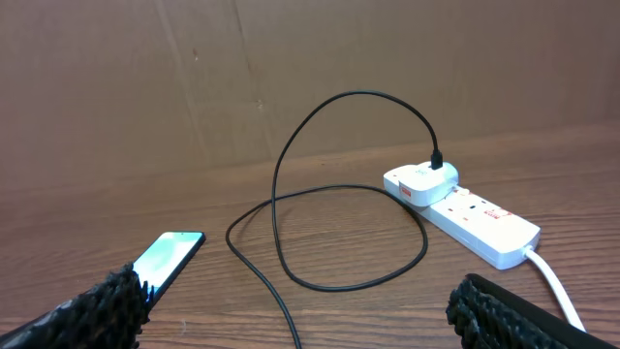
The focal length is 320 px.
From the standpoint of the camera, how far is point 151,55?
595 mm

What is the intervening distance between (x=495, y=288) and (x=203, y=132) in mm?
637

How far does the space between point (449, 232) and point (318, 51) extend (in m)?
0.37

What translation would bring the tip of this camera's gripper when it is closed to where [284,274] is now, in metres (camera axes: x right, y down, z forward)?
(-0.026, 0.081, 0.263)

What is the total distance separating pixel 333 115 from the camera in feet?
1.98

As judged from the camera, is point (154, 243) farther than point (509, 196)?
Yes

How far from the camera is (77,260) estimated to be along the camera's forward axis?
0.46m

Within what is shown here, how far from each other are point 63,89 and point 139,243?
1.367 ft

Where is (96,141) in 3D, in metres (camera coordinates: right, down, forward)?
(-0.467, -0.071, 0.690)

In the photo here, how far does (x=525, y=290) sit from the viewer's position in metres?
0.28

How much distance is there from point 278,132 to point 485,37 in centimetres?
39.8

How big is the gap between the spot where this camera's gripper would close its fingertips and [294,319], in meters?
0.23

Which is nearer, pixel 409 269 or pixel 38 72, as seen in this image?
pixel 409 269

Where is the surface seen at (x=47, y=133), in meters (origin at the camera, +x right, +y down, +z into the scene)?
(-0.580, -0.089, 0.695)

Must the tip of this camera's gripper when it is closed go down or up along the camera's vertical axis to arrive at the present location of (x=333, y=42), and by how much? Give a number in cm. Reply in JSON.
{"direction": "up", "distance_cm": 26.3}

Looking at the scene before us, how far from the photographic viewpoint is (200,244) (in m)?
0.43

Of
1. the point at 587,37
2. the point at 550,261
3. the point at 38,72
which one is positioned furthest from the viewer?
the point at 38,72

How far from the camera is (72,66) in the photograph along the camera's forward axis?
2.040ft

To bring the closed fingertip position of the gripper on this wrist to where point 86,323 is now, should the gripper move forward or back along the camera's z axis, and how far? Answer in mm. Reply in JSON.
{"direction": "back", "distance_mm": 27}

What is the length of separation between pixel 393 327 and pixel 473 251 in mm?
128

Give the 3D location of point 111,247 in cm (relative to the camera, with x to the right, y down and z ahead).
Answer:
(-29.8, 11.4, 47.5)

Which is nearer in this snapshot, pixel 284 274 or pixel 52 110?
pixel 284 274

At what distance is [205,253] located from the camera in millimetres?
419

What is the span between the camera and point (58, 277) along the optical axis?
0.43 m

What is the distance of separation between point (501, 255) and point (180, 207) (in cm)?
47.4

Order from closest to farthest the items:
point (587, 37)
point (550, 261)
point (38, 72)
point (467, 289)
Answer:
point (467, 289) < point (550, 261) < point (587, 37) < point (38, 72)

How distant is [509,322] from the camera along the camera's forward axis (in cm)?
7.3
